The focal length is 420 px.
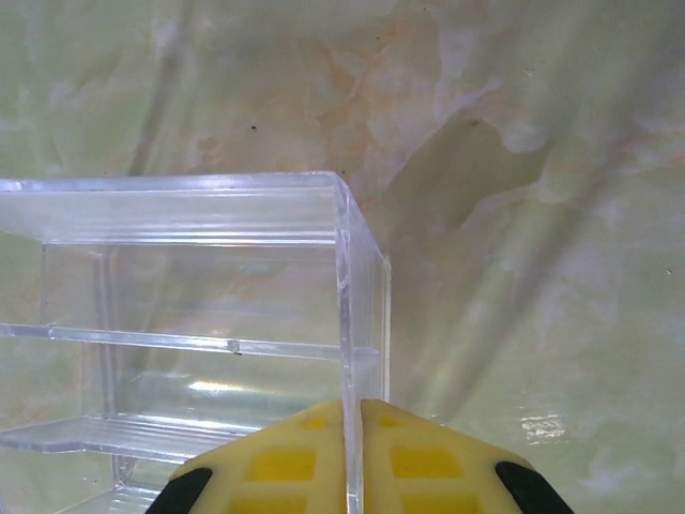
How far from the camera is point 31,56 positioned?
14.9cm

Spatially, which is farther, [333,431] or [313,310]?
[313,310]

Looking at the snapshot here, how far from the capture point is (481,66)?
0.402 feet

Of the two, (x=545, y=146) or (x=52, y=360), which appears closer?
(x=545, y=146)

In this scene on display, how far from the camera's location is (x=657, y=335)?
0.122m

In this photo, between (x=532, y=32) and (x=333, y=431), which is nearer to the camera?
(x=333, y=431)

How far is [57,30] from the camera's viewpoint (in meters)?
0.146

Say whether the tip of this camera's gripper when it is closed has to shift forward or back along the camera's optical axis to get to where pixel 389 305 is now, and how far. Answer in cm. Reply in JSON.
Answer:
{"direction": "forward", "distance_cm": 4.3}

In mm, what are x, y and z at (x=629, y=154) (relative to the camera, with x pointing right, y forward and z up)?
(81, 118, 29)

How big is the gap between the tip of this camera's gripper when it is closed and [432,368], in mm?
51

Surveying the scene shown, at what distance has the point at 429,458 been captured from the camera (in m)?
0.070

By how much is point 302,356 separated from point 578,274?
0.300ft

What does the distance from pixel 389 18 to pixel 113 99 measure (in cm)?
9.8

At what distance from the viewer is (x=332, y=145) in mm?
133

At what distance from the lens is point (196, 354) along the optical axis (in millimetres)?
151

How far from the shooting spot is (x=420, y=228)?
0.431ft

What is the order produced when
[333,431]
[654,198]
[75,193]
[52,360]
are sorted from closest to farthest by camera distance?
[333,431] → [654,198] → [75,193] → [52,360]

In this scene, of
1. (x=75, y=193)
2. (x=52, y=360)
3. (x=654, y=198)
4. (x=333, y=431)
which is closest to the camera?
(x=333, y=431)

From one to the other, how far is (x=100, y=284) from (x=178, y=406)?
5.4 cm

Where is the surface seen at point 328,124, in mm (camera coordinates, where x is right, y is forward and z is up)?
(-6, 133, 42)

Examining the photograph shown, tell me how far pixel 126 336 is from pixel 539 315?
0.145m

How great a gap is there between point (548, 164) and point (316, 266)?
0.078 meters

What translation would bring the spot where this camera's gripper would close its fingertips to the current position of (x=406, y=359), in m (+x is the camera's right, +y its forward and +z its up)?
(0.018, 0.044, 0.003)

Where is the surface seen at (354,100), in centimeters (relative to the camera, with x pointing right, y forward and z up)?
(0.3, 13.0, 4.9)

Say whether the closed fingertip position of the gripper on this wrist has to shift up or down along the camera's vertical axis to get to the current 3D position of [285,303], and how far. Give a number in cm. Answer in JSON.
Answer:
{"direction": "up", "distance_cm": 2.1}

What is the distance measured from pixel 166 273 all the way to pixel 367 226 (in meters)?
0.075

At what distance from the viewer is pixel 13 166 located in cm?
15.6
